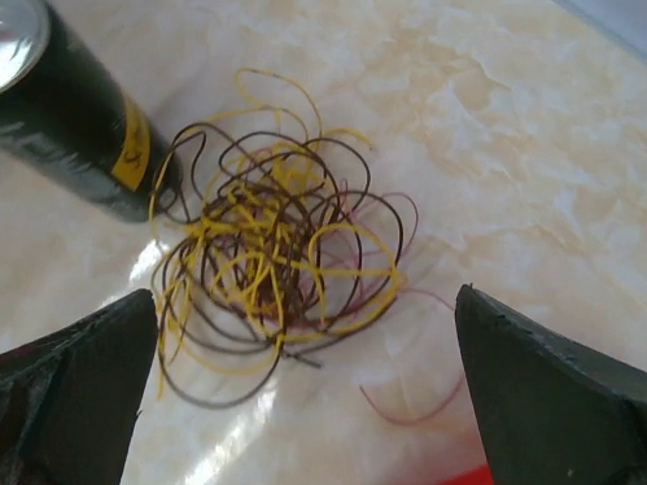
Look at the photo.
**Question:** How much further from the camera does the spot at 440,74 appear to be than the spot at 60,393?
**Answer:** ~22.4 centimeters

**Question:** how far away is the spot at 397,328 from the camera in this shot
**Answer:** ~28.5 centimeters

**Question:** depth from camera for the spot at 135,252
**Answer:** ~30.5 centimeters

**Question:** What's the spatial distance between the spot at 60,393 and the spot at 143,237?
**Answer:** ~22.5 centimeters

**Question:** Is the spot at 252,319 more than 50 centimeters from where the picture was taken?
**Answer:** no

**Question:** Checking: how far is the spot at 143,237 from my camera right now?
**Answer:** ~30.6 centimeters

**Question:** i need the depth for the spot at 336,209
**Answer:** ~30.1 centimeters

